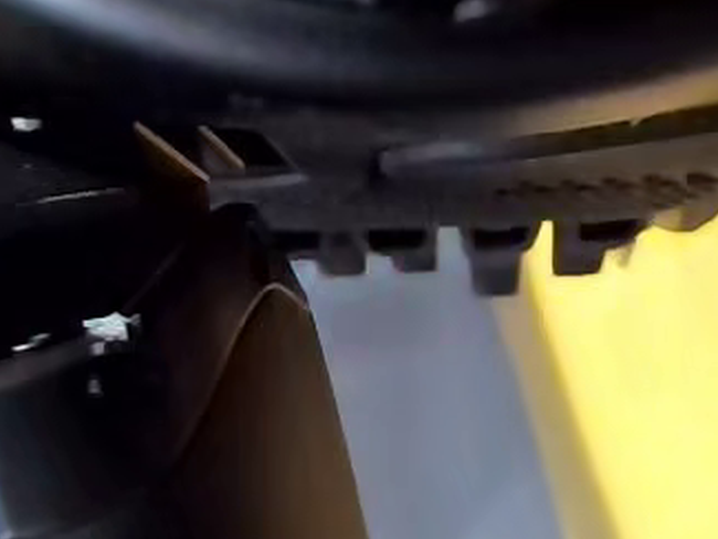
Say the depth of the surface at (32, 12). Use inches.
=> 2.3 in
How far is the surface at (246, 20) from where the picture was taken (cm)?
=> 5.8 cm
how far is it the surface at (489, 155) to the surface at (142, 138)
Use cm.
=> 3.6 cm
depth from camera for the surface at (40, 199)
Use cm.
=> 6.8 cm
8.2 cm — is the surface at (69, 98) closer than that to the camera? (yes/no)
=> Yes
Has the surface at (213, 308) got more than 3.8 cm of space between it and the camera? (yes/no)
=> Yes
